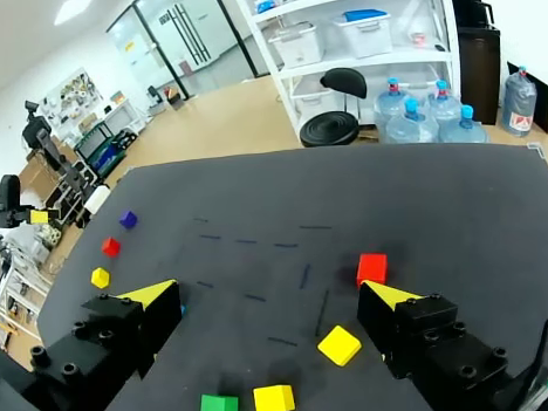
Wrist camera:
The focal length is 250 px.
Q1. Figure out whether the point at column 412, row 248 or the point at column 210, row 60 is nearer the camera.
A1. The point at column 412, row 248

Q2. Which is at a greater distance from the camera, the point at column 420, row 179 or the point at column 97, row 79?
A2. The point at column 97, row 79

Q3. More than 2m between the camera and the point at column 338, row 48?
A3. No

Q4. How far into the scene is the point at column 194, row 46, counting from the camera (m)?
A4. Approximately 3.09m

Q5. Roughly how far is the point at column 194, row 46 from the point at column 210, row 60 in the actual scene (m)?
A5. Approximately 0.35m

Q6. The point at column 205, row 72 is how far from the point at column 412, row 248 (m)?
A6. Approximately 4.03m

